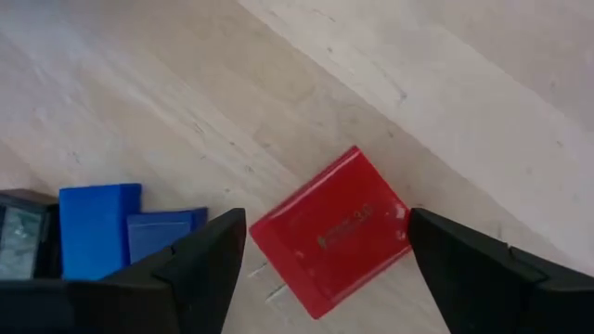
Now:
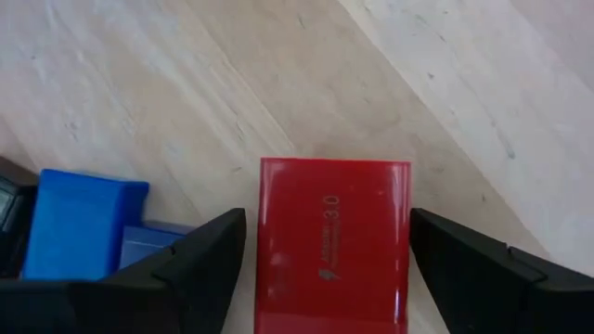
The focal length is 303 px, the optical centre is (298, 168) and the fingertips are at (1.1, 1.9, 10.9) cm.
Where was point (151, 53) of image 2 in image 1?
[121, 84]
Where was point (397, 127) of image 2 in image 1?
[313, 95]
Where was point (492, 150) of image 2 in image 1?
[389, 96]
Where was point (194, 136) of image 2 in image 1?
[166, 140]
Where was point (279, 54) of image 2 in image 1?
[214, 62]
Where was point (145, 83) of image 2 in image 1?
[121, 109]
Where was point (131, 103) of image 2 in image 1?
[115, 127]
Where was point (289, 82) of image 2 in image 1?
[226, 82]
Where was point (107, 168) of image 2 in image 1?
[107, 178]
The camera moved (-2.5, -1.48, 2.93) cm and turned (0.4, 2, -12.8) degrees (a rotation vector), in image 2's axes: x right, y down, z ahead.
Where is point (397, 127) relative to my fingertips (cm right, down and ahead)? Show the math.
Same point in image 1: (313, 95)
Lens distortion: small
With the camera's turn undone = (313, 95) rotated by (-0.4, -2, 12.8) degrees = (318, 101)
Shift in x = 318 - 397 = -79 px
Pixels from centre = 318 - 298 = 20 px
Depth = (focal length * move right - pixels from centre * move ahead) / shift = (303 * (-2.5) - 20 * 2.93) / (-79) = (-757.5 - 58.6) / (-79) = -816.1 / (-79) = 10.3 cm
Right of the camera = (x - centre x) * depth / focal length = (397 - 298) * 10.3 / 303 = 3.4 cm
Down from the camera = (y - centre y) * depth / focal length = (127 - 168) * 10.3 / 303 = -1.4 cm
Offset = (right, down, depth) - fingertips = (3.4, -1.4, 10.3) - (1.1, 1.9, 10.9) = (2.3, -3.3, -0.6) cm
Between the fingers? no
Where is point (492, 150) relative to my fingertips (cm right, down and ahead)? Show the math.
Same point in image 1: (389, 96)
Lens distortion: small
With the camera's turn undone = (389, 96) rotated by (-0.4, -2, 12.8) degrees = (391, 119)
Shift in x = 391 - 492 = -101 px
Pixels from centre = 391 - 298 = 93 px
Depth = (focal length * move right - pixels from centre * move ahead) / shift = (303 * (-2.5) - 93 * 2.93) / (-101) = (-757.5 - 272.49) / (-101) = -1029.99 / (-101) = 10.2 cm
Right of the camera = (x - centre x) * depth / focal length = (492 - 298) * 10.2 / 303 = 6.5 cm
Down from the camera = (y - centre y) * depth / focal length = (150 - 168) * 10.2 / 303 = -0.6 cm
Offset = (right, down, depth) - fingertips = (6.5, -0.6, 10.2) - (1.1, 1.9, 10.9) = (5.4, -2.5, -0.7) cm
Between the fingers? no
